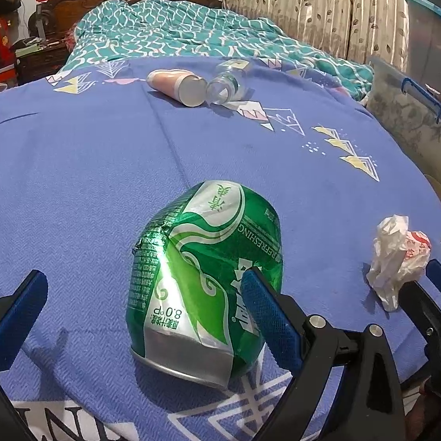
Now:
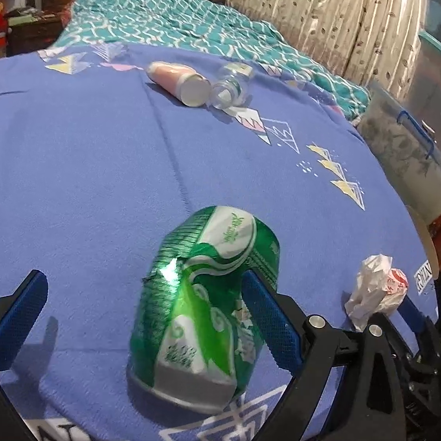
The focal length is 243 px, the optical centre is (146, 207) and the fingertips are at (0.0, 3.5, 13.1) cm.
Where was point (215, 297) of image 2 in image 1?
[206, 264]
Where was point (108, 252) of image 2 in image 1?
[111, 243]
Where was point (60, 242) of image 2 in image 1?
[69, 237]
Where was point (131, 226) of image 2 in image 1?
[133, 219]
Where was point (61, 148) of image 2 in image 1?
[70, 159]
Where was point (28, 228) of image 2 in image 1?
[41, 228]
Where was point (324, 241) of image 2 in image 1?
[336, 216]
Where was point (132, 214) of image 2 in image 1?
[135, 208]
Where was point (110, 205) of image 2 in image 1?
[115, 203]
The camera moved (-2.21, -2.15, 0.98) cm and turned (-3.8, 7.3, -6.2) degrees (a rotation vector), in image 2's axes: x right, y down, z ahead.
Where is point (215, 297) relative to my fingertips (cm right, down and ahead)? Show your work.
Match in image 1: (206, 264)
Lens distortion: too large to triangulate
Depth by eye ≈ 10.1 cm
Right of the camera ≈ 3.1 cm
Down from the camera ≈ 4.1 cm
Offset = (right, down, depth) − fingertips = (3.1, 4.1, 10.1) − (0.0, 3.5, 13.1) = (3.1, 0.6, -3.0) cm
Between the fingers? maybe
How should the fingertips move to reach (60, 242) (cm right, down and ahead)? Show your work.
Match in image 1: (69, 237)
Lens distortion: small
Without the rotation = (69, 237) rotated by (3.8, -7.3, 6.2) degrees = (32, 211)
Shift in y = 211 − 242 = -31 px
Pixels from centre = 211 − 207 = 4 px
Depth = (focal length × move down − pixels from centre × move ahead) ÷ shift = (243 × (-2.15) − 4 × 0.98) ÷ (-31) = (-522.45 − 3.92) ÷ (-31) = -526.37 ÷ (-31) = 17.0 cm
Right of the camera ≈ -6.4 cm
Down from the camera ≈ 2.6 cm
Offset = (right, down, depth) − fingertips = (-6.4, 2.6, 17.0) − (0.0, 3.5, 13.1) = (-6.4, -0.9, 3.9) cm
Between the fingers? no
